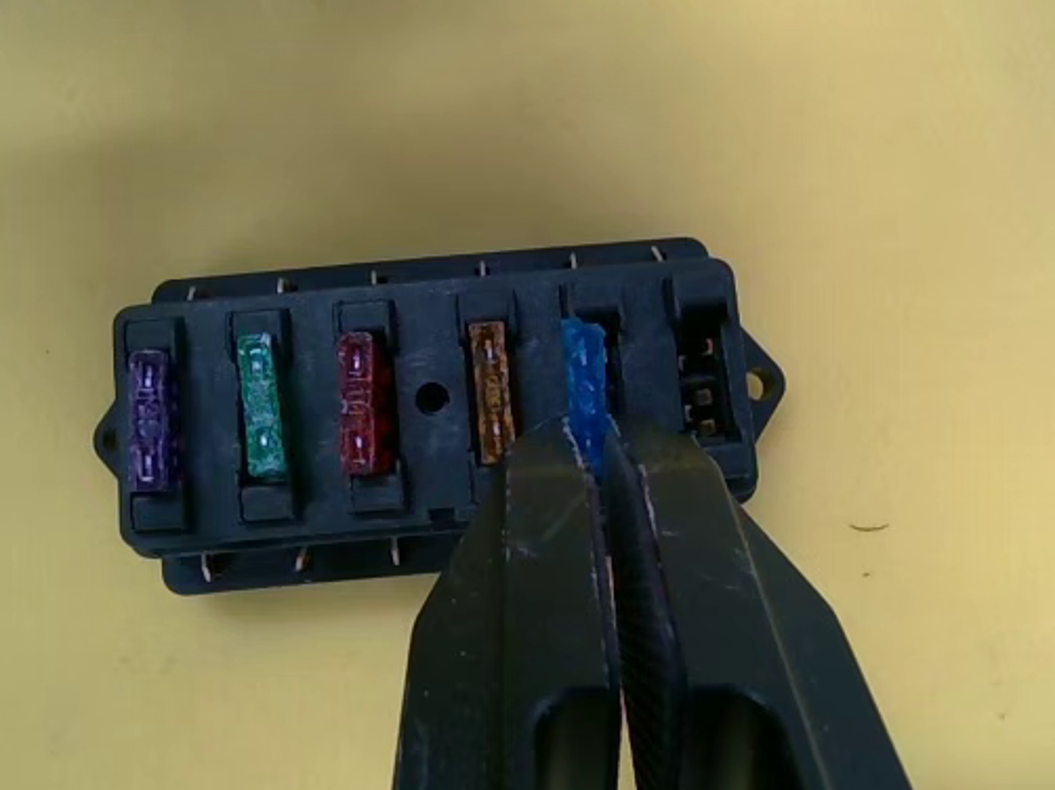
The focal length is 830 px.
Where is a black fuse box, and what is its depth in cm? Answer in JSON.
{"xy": [230, 526], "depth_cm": 11.9}
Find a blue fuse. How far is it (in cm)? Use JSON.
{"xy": [585, 339], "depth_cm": 10.7}
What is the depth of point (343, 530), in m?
0.12
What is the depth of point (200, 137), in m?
0.14
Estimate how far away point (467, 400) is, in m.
0.12
